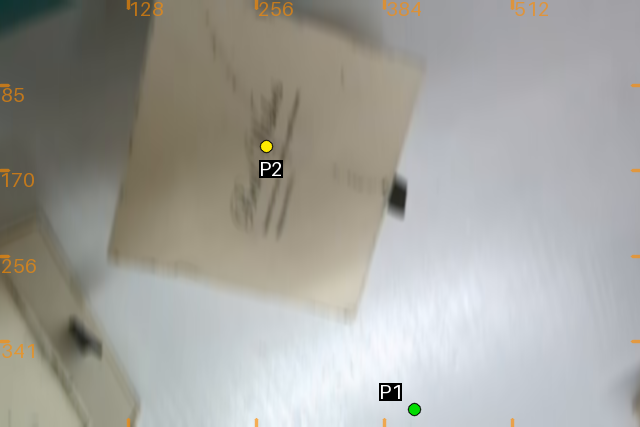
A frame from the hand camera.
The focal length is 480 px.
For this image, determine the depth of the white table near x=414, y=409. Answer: About 0.204 m.
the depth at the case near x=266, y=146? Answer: About 0.140 m.
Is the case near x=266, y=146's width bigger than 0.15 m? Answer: No.
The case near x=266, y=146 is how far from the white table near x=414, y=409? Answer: About 0.123 m.
